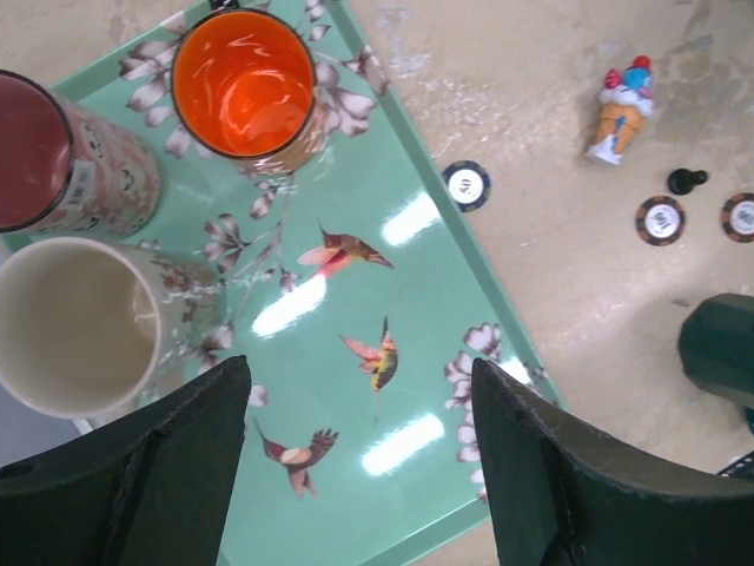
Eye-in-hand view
If this image were split down the middle into two tiles, which tile would lack the orange mug at (252,112), left or right?
Answer:
right
If the robot grabbed at the view's centre and missed the coral-patterned mug at (27,165), which way should the next attempt move, right or left?
Answer:
left
